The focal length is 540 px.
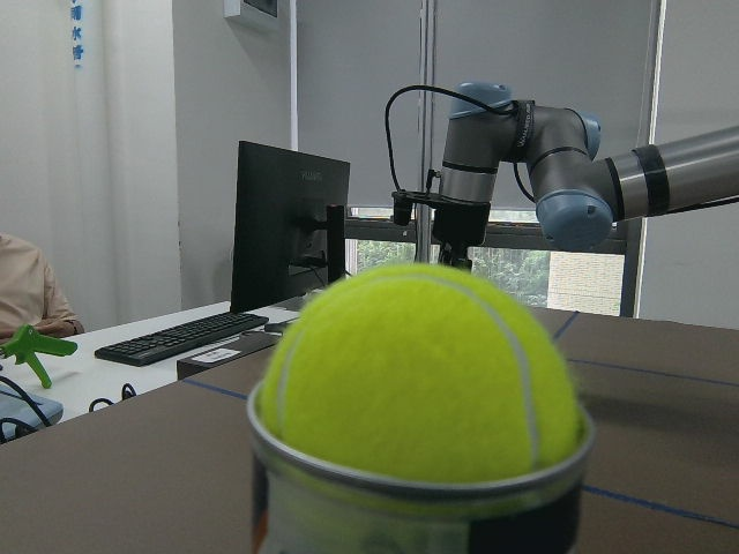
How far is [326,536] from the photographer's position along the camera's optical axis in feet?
0.34

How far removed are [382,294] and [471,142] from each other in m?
0.60

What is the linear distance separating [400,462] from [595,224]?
0.57 m

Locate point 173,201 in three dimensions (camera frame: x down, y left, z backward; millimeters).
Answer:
(-330, 827, -2265)

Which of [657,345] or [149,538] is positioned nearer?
[149,538]

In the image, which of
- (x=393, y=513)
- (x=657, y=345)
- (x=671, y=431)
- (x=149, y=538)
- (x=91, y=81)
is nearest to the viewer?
(x=393, y=513)

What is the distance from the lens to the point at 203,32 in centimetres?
231.0

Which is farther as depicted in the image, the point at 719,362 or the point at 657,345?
the point at 657,345

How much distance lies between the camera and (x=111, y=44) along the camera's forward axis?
89.90 inches

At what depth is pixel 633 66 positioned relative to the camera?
2.19m

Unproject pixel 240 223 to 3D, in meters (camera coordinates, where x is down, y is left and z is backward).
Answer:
(-0.101, 0.232, -0.967)

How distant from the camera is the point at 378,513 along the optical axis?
0.10 m

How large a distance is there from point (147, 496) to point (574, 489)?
0.43 m

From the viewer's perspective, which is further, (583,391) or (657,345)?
(657,345)

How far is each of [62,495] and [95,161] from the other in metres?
2.20

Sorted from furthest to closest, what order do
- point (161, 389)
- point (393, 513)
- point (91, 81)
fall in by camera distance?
1. point (91, 81)
2. point (161, 389)
3. point (393, 513)

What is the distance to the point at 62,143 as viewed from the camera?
2420mm

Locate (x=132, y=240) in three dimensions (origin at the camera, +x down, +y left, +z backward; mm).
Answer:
(-173, 1058, -2390)

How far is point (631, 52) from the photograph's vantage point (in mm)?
2190

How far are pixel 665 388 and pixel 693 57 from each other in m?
1.83

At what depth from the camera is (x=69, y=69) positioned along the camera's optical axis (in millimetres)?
2336

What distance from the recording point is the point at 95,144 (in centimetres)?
230.9

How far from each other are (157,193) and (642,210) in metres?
2.10
